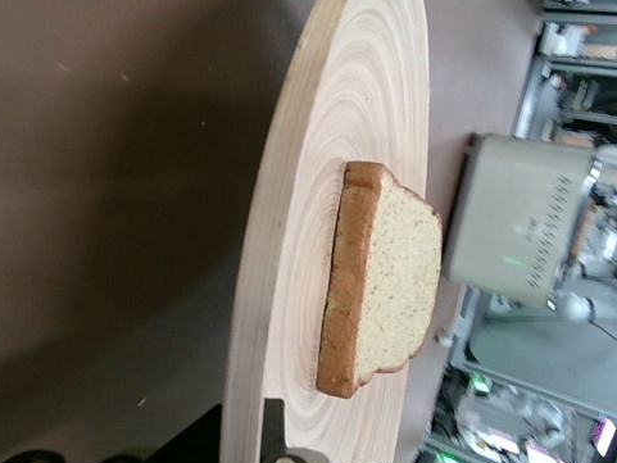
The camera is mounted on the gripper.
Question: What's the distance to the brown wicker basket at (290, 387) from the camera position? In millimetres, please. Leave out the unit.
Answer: not in the image

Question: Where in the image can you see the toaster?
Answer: (515, 235)

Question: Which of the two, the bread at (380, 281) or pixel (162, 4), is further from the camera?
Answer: bread at (380, 281)

